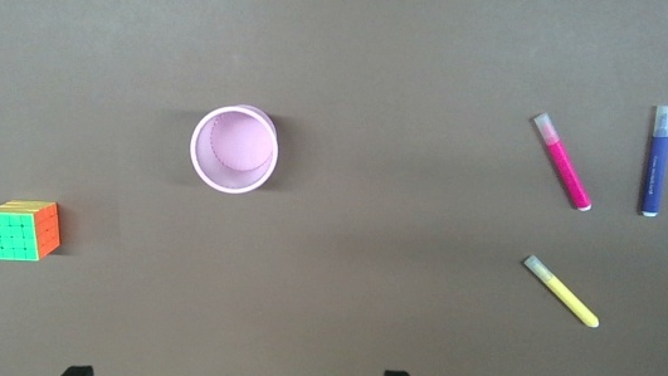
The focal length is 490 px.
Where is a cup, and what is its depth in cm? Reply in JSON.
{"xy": [233, 142], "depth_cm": 58.6}
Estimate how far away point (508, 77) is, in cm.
55.8
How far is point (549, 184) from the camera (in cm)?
58.8
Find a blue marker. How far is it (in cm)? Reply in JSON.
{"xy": [649, 198], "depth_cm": 57.9}
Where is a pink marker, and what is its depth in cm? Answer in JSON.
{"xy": [544, 122], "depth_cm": 56.6}
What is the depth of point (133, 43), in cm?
56.9
